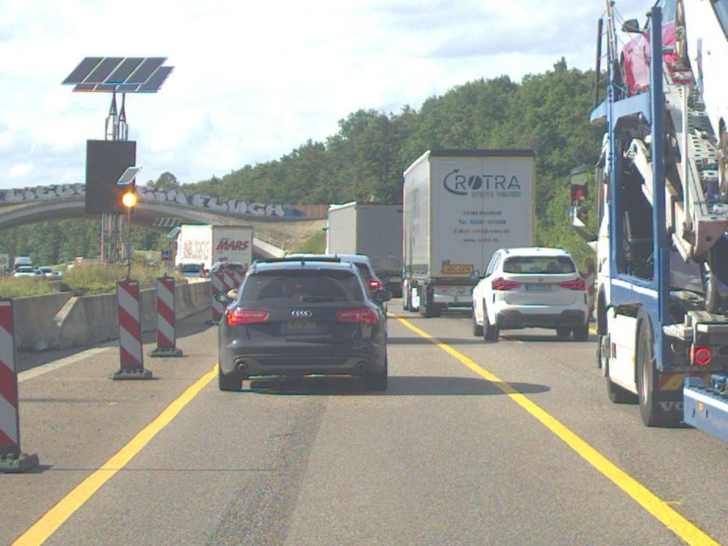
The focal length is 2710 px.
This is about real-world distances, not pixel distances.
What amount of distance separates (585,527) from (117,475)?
4.51 meters

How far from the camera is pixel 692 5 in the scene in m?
21.8

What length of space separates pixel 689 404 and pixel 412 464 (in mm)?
3919

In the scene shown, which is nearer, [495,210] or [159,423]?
[159,423]

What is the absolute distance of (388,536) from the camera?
14530 millimetres

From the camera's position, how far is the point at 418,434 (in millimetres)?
22600

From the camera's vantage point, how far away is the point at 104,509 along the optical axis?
1605cm

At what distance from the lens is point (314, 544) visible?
554 inches

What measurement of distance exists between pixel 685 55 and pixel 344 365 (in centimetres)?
782

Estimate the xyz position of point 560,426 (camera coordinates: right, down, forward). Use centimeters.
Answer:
(170, 132, 2345)

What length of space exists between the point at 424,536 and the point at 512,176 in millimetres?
50598

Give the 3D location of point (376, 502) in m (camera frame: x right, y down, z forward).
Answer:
(0.07, 1.38, 16.39)

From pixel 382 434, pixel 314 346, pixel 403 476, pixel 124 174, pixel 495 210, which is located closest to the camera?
pixel 403 476

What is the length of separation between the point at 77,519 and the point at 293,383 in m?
15.8

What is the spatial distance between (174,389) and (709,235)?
31.3 ft

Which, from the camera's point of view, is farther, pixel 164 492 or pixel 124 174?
pixel 124 174

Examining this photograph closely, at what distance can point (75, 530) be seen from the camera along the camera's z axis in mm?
14879

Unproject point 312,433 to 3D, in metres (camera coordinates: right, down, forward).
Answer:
(-0.43, 1.34, 22.76)

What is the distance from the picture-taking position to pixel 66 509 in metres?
15.9

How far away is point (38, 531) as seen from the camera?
1494cm

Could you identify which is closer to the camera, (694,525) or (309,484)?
(694,525)

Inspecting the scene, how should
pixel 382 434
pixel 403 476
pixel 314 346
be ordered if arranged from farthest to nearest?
pixel 314 346 → pixel 382 434 → pixel 403 476

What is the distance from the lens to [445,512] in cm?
1567
